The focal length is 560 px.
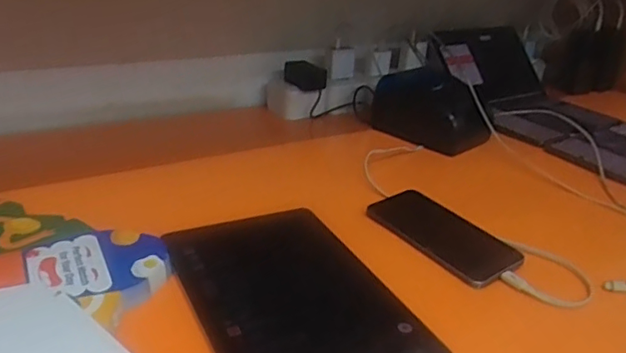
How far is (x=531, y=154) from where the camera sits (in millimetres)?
792

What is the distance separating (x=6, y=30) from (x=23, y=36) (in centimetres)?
2.1

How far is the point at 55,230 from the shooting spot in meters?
0.518

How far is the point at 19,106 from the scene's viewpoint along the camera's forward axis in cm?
77.5

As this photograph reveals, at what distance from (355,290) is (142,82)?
1.730 feet

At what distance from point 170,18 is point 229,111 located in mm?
168

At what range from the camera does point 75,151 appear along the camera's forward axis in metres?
0.827

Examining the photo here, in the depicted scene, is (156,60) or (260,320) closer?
(260,320)

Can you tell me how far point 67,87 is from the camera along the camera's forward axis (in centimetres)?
79.9

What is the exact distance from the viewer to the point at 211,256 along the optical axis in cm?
51.6

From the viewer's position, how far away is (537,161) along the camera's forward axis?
2.557 ft

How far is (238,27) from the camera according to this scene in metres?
0.875

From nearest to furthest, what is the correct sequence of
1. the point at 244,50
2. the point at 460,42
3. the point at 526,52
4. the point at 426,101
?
the point at 426,101 → the point at 244,50 → the point at 460,42 → the point at 526,52

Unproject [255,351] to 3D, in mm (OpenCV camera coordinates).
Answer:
(-43, 131, 416)

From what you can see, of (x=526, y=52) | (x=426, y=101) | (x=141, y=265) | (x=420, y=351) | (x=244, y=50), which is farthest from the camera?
(x=526, y=52)

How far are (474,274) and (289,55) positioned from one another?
52.6 centimetres

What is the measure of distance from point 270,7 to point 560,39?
622 millimetres

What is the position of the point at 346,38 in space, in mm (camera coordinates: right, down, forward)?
(55, -226, 913)

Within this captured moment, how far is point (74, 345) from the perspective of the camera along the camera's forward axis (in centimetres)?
38.9

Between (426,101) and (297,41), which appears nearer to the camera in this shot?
(426,101)

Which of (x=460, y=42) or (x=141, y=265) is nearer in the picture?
(x=141, y=265)

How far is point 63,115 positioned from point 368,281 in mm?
549

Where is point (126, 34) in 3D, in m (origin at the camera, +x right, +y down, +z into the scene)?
(-0.273, -0.207, 0.812)
